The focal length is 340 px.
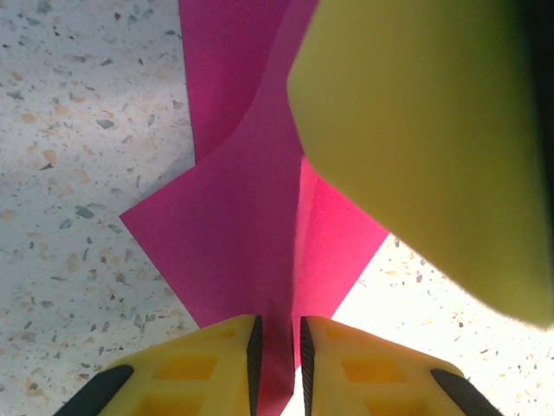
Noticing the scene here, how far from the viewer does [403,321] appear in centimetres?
12.4

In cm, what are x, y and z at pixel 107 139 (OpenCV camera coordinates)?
(-5.0, -2.0, 9.8)

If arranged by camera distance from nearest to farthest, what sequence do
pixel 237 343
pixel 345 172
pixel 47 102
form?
pixel 345 172 → pixel 237 343 → pixel 47 102

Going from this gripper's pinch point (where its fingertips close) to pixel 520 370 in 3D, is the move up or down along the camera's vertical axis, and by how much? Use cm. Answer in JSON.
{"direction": "down", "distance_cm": 3.3}

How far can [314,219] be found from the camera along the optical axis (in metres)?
0.107

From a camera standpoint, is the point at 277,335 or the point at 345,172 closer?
the point at 345,172

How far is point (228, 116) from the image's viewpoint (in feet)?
0.344

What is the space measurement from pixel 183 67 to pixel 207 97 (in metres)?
0.012

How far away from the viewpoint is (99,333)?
0.324 feet

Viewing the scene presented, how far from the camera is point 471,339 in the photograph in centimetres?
13.2

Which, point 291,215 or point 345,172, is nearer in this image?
point 345,172

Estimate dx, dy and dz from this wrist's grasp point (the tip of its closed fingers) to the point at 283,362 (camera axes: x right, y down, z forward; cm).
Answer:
(0.1, 1.2, 0.7)

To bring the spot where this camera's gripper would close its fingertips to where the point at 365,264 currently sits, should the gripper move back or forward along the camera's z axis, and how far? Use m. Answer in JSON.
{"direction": "forward", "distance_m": 0.024}

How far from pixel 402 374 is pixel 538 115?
5.6cm

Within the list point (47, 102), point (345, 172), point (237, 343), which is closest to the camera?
point (345, 172)

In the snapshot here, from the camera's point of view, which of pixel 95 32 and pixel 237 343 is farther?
pixel 95 32

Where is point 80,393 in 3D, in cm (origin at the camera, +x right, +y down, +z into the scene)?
(-3.2, 3.0, 5.5)

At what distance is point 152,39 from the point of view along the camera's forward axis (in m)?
0.100

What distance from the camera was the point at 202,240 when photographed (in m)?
0.101

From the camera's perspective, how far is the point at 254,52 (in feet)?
0.345

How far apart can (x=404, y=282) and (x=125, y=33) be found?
12.4cm

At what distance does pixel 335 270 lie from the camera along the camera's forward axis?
0.369 feet

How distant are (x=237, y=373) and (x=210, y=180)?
5.6cm

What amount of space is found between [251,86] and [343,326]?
74 millimetres

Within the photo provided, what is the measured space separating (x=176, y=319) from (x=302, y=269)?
42mm

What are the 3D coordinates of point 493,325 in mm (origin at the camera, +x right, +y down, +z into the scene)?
(87, 47, 134)

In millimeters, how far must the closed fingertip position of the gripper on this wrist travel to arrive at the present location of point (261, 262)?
20
